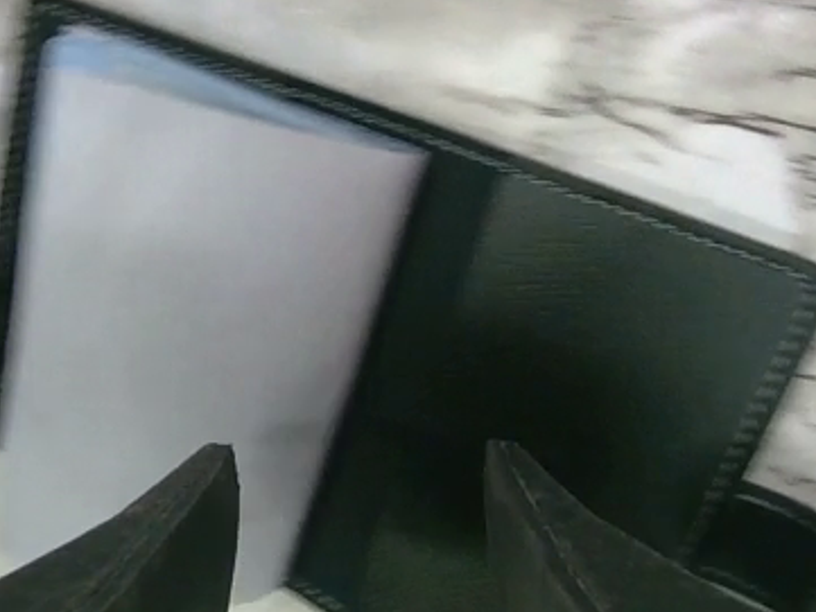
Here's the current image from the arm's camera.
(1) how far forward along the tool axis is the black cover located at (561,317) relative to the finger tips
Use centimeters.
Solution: 2.5 centimeters
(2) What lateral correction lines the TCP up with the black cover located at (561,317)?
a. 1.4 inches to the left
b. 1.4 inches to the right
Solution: b.
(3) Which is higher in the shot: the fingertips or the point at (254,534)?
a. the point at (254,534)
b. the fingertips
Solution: b.
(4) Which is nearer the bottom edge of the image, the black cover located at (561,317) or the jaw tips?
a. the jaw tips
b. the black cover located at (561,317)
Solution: a.
